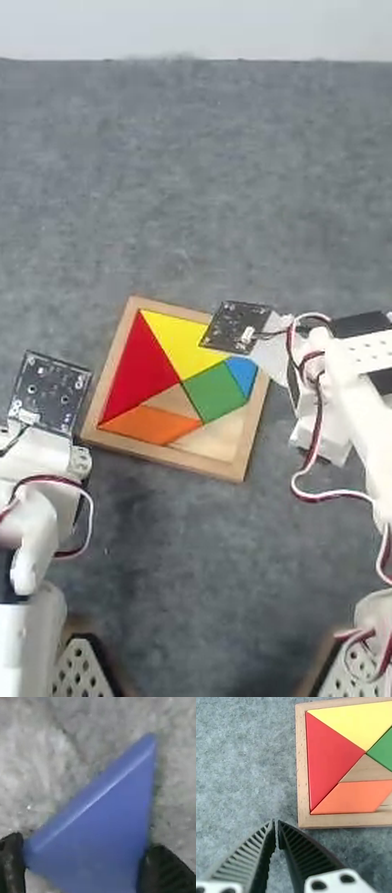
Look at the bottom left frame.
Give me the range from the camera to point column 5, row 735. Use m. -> 0.107 m
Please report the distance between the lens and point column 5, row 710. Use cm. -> 10.4 cm
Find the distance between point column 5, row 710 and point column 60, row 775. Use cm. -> 2.3 cm
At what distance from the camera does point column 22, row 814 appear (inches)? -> 4.6 in
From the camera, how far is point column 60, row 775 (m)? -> 0.112 m
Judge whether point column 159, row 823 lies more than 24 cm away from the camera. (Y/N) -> N
